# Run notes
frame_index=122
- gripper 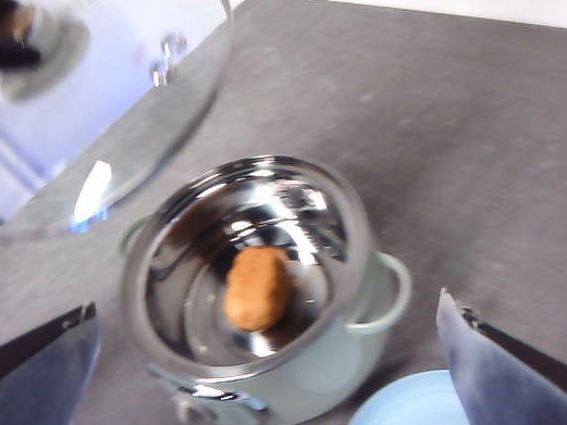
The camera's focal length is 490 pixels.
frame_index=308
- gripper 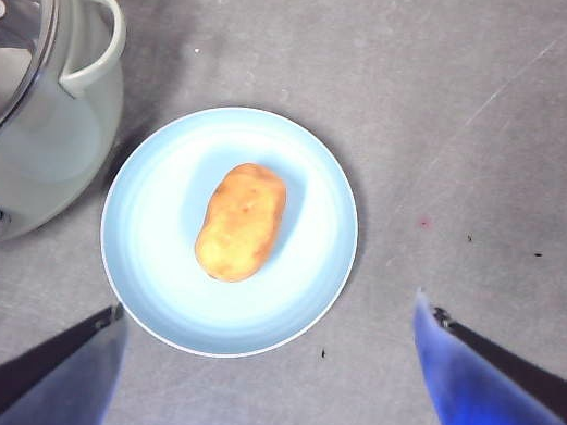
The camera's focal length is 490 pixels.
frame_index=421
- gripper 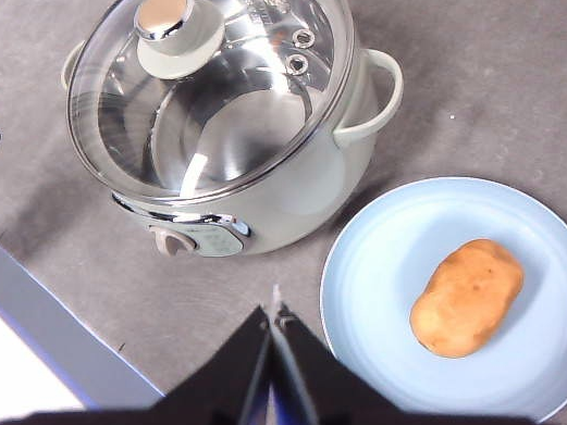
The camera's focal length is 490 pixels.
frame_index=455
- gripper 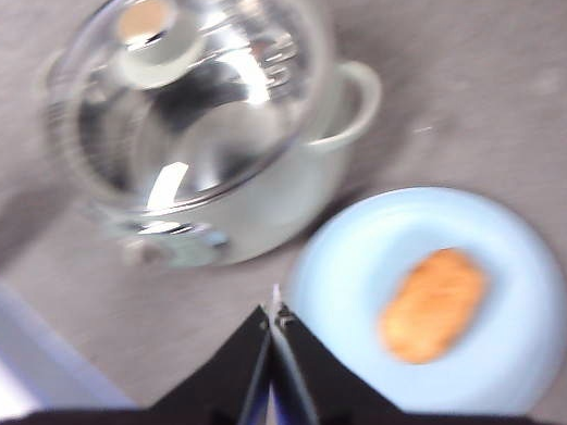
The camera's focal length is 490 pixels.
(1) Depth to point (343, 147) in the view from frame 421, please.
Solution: 364mm
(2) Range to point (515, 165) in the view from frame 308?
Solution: 414mm
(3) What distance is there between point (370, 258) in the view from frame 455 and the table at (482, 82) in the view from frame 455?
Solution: 206mm
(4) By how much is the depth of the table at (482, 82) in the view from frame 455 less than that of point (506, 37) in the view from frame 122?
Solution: 224mm
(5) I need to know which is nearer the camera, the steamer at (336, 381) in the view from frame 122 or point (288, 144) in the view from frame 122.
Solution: the steamer at (336, 381) in the view from frame 122
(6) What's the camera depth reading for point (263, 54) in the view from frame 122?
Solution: 891mm
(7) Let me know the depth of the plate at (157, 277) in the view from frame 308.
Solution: 390mm
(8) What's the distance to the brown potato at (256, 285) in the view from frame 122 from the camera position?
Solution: 452mm
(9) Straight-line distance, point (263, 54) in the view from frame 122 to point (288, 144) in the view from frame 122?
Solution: 258mm
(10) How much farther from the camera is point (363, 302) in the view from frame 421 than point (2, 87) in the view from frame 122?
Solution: 118mm
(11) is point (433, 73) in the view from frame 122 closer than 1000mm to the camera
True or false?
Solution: true
